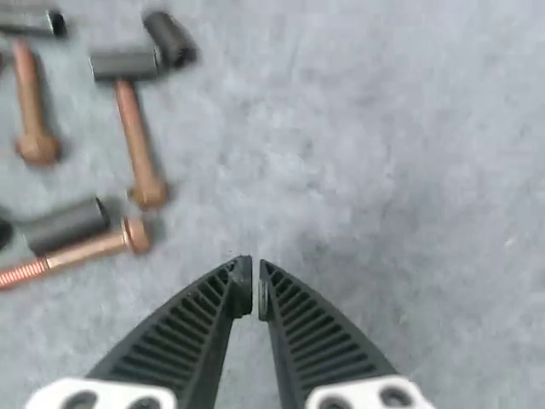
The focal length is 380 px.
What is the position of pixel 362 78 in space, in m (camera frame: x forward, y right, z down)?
(0.253, 0.053, -0.083)

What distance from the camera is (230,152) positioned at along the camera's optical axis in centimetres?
22.0

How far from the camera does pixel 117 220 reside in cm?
19.8

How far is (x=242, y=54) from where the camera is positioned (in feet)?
0.80

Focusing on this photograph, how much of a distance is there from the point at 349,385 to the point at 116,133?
18.8cm

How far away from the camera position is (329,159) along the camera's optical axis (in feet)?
0.75

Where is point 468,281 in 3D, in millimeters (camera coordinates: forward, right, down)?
(219, 107, 44)

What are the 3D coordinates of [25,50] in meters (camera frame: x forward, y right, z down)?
(0.212, -0.141, -0.086)

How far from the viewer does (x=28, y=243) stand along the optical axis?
6.82 inches

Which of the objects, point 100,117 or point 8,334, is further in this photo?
point 100,117

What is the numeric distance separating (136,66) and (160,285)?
121 mm

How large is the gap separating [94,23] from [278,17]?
0.376 feet

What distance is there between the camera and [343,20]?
266 millimetres

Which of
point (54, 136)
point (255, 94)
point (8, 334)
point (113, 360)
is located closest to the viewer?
point (113, 360)

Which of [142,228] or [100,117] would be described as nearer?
[142,228]

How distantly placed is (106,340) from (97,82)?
13.5 centimetres

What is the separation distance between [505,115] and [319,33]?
138 millimetres

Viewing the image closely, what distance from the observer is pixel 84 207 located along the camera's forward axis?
182 millimetres

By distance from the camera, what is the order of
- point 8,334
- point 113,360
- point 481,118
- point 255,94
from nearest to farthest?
point 113,360 → point 8,334 → point 255,94 → point 481,118

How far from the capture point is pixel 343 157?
231 millimetres

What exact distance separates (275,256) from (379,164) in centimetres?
8.6

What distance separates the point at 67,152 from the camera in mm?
205

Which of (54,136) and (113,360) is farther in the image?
(54,136)
